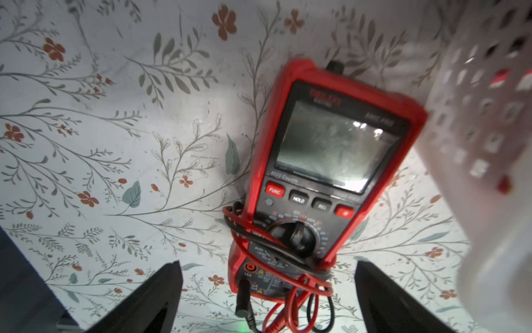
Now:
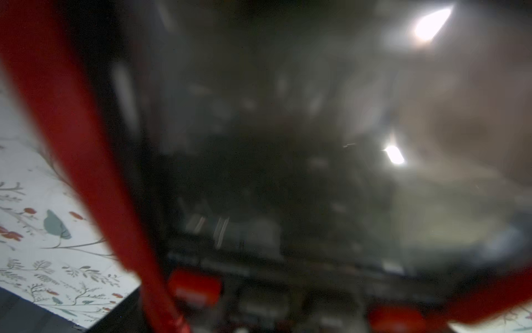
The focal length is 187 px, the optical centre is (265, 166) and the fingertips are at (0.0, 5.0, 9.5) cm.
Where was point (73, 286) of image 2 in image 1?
[104, 259]
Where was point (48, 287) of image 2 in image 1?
[77, 260]
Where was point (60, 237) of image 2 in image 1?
[128, 205]
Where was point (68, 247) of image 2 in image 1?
[129, 215]
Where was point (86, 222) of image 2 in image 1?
[158, 193]
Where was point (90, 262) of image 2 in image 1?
[137, 232]
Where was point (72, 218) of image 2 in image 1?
[150, 189]
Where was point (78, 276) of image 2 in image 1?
[117, 247]
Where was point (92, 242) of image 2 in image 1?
[151, 212]
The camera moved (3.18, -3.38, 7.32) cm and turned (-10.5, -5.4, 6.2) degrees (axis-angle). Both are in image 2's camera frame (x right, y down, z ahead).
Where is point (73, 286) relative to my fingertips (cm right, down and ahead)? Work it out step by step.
Same point in image 1: (104, 259)
Lens distortion: small
With the camera's turn undone = (104, 259) rotated by (10.5, 5.4, -6.2) degrees = (150, 228)
Parallax in x = 150 − 73 = 77 px
Pixels from centre = 150 − 265 = -115 px
Depth = (focal length × move right − pixels from centre × move ahead) ÷ parallax = (187 × 3.18 − (-115) × 7.32) ÷ 77 = (594.66 − (-841.8)) ÷ 77 = 1436.46 ÷ 77 = 18.7 cm
Right of the camera ≈ -19.3 cm
Down from the camera ≈ 11.3 cm
Offset = (right, down, depth) − fingertips = (-19.3, 11.3, 18.7) − (0.0, 5.0, 9.5) = (-19.3, 6.3, 9.2) cm
Between the fingers? no
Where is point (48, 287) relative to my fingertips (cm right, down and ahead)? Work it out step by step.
Same point in image 1: (77, 260)
Lens distortion: small
With the camera's turn undone = (77, 260) rotated by (10.5, 5.4, -6.2) degrees = (129, 230)
Parallax in x = 129 − 48 = 81 px
Pixels from centre = 129 − 265 = -136 px
Depth = (focal length × move right − pixels from centre × move ahead) ÷ parallax = (187 × 3.18 − (-136) × 7.32) ÷ 81 = (594.66 − (-995.52)) ÷ 81 = 1590.18 ÷ 81 = 19.6 cm
Right of the camera ≈ -22.9 cm
Down from the camera ≈ 11.9 cm
Offset = (right, down, depth) − fingertips = (-22.9, 11.9, 19.6) − (0.0, 5.0, 9.5) = (-22.9, 6.9, 10.1) cm
Between the fingers? no
